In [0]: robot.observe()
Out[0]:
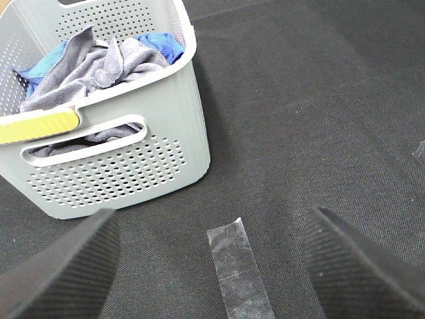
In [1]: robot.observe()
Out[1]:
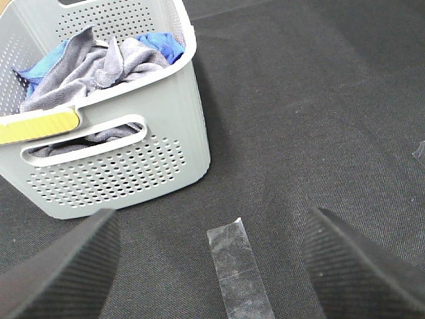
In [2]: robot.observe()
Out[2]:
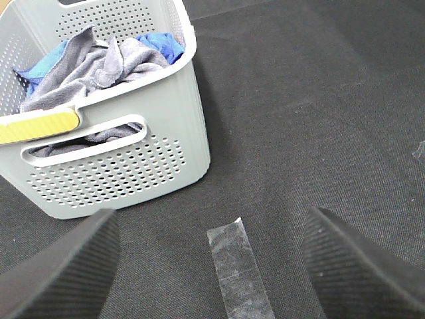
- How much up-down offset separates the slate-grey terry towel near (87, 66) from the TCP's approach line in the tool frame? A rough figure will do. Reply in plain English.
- The TCP, moving up or down in the tool frame to center on the slate-grey terry towel near (87, 66), needs to go 0.01 m up.
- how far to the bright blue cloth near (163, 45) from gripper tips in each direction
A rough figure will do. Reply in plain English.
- From the current fingertip position, the bright blue cloth near (163, 45) is reached by moving 0.07 m to the left, 0.04 m up and 0.42 m forward.
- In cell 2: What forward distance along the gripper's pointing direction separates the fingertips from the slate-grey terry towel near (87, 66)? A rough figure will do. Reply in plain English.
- Counting only the direction the gripper points, the slate-grey terry towel near (87, 66) is ahead of the jaw tips by 0.37 m.
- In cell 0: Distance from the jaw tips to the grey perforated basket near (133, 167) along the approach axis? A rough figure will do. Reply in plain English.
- Along the gripper's pointing direction, the grey perforated basket near (133, 167) lies ahead of the fingertips by 0.23 m.
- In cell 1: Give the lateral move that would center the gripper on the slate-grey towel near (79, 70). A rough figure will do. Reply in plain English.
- The arm's lateral step to align the jaws with the slate-grey towel near (79, 70) is 0.18 m to the left.
